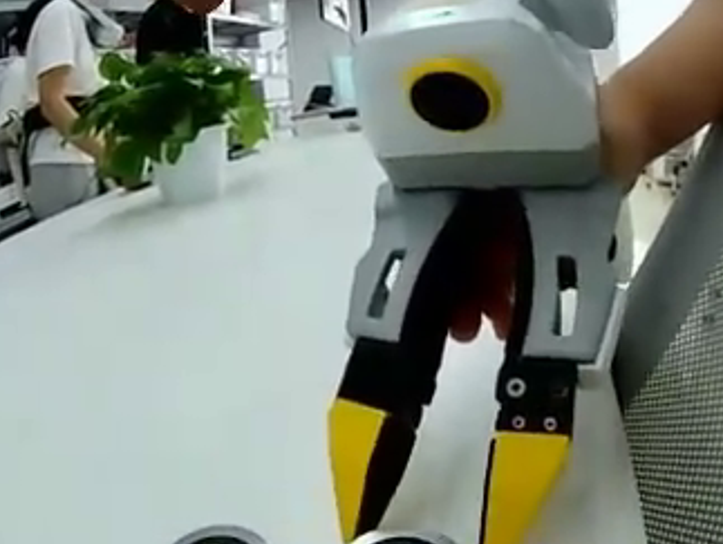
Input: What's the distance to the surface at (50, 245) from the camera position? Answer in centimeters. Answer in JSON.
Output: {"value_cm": 72.1}
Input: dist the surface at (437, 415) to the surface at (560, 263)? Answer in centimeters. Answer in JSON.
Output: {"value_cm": 9.9}
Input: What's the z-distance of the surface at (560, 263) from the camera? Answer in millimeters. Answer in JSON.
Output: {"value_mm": 139}
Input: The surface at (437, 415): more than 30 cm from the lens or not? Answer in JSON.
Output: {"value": false}
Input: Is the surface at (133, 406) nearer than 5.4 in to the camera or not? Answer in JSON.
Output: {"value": false}
